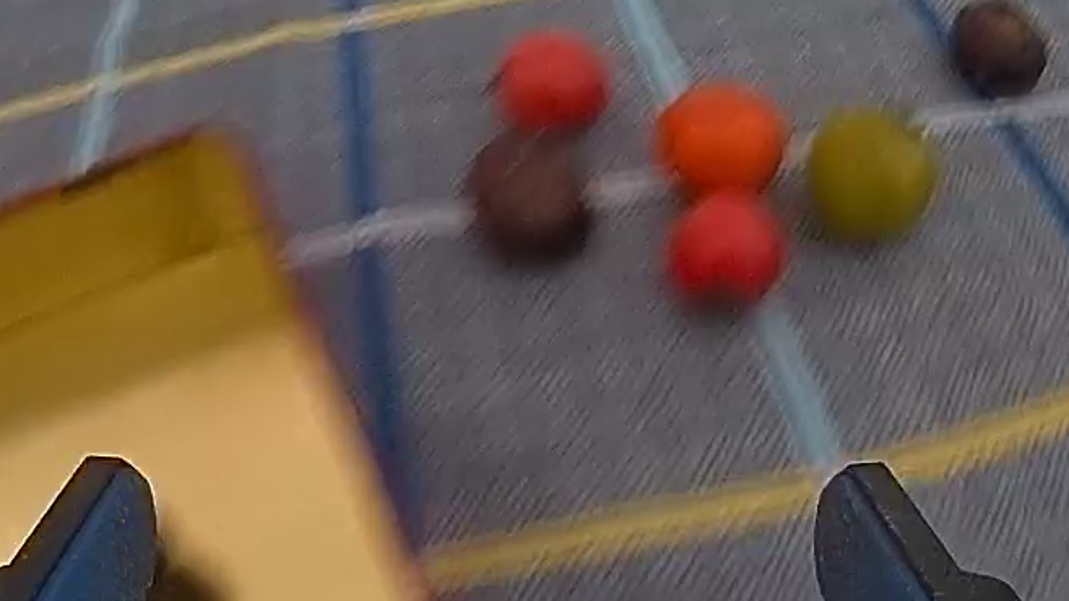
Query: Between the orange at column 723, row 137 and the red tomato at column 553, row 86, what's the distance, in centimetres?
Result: Straight line: 5.8 centimetres.
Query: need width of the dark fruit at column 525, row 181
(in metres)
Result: I'd say 0.032 metres.
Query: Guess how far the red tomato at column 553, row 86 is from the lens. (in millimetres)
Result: Its depth is about 305 millimetres.
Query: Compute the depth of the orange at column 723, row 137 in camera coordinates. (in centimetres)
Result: About 27.3 centimetres.
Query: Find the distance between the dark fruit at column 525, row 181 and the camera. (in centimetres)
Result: I'd say 27.7 centimetres.
